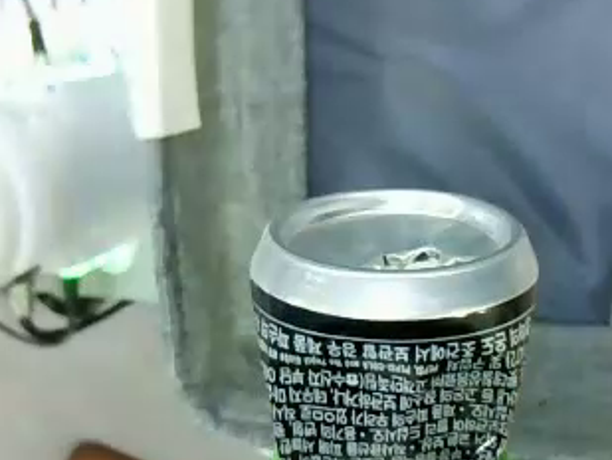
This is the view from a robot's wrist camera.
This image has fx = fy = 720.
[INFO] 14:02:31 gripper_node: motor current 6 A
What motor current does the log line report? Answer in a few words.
6 A
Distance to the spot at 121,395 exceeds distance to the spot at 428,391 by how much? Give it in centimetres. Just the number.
148.1
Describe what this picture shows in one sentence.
A silver-topped drink can with white Korean text on a black label stands in front of a grey-framed, dark blue-grey surface, with a blurry white area to the left.
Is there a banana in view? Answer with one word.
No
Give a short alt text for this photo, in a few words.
Close-up of a metal drink can
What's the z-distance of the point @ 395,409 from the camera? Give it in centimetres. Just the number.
10.2
